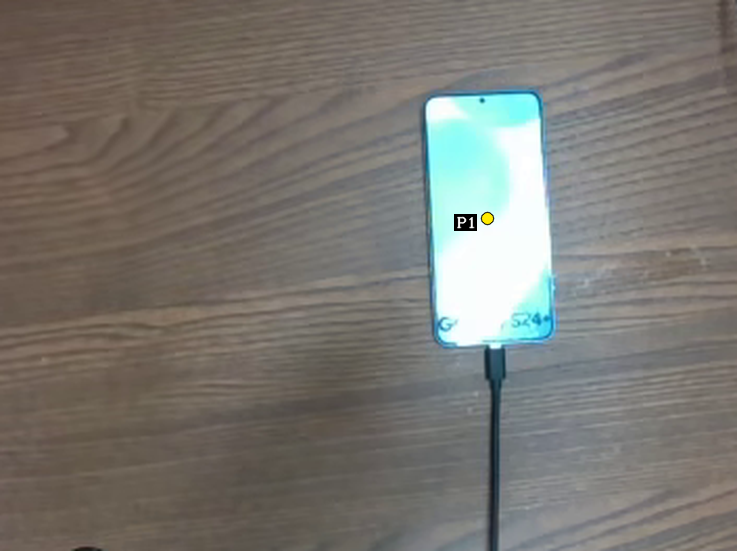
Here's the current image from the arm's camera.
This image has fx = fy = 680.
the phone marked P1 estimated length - 156 mm
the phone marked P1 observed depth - 426 mm
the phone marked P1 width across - 75 mm
